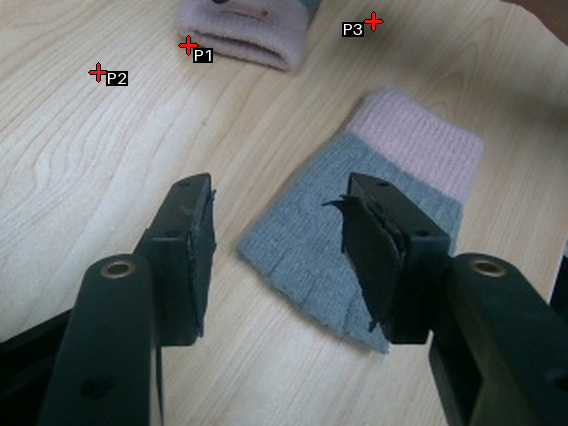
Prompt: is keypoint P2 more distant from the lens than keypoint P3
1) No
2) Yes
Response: 1

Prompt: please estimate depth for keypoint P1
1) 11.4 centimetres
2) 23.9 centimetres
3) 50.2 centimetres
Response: 2

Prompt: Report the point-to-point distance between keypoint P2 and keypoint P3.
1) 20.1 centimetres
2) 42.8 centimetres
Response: 1

